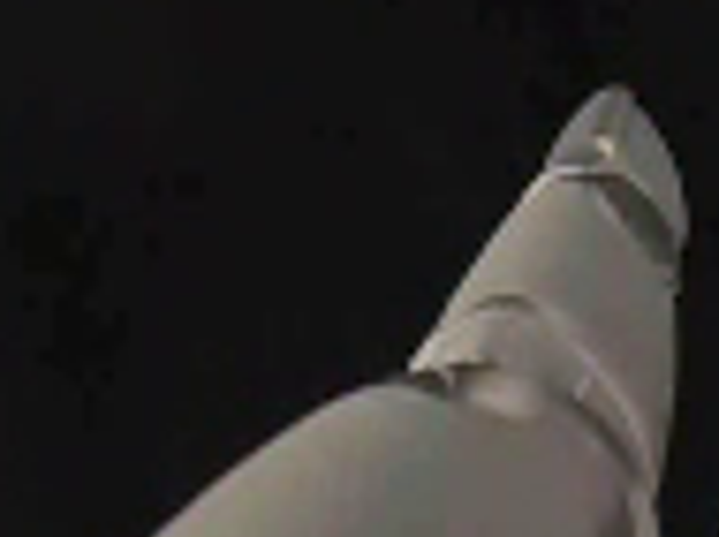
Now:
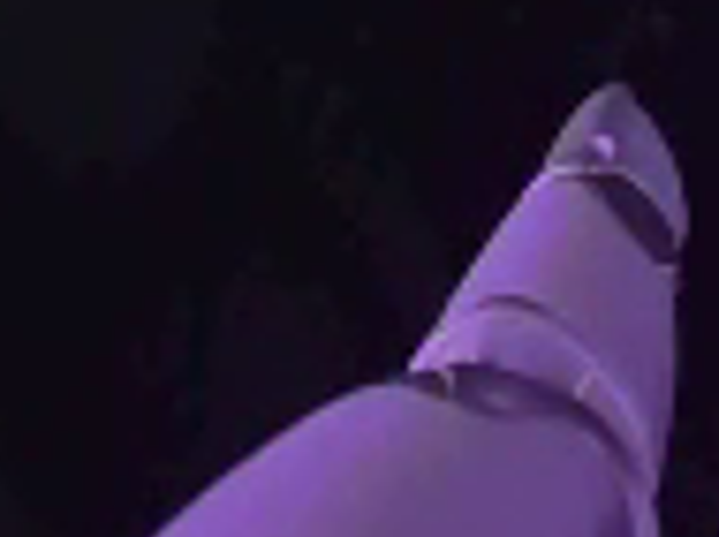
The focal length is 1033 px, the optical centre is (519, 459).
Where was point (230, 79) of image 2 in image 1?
[261, 10]
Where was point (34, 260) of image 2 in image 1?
[67, 195]
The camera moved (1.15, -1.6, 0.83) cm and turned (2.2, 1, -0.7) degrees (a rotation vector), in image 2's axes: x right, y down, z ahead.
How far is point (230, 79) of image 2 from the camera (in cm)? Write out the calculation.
In image 1: (261, 10)
Lens distortion: too large to triangulate
Estimated depth: about 70.1 cm
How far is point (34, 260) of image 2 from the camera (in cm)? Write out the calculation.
In image 1: (67, 195)
Lens distortion: too large to triangulate
Estimated depth: about 69.6 cm
